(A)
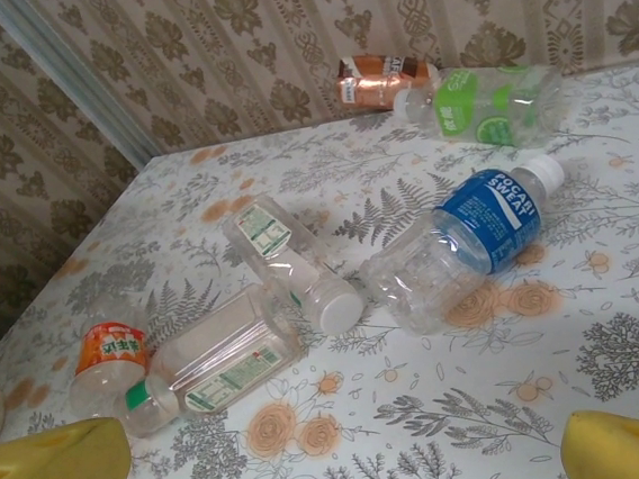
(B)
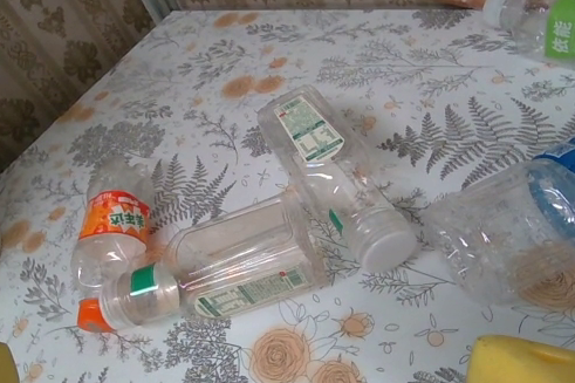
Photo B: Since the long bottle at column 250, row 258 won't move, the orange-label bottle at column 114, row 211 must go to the right in the image to meet it.
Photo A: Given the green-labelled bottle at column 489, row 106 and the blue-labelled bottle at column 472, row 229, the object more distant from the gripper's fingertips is the green-labelled bottle.
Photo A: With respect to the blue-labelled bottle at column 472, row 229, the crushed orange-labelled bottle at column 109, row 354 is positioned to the left in the frame.
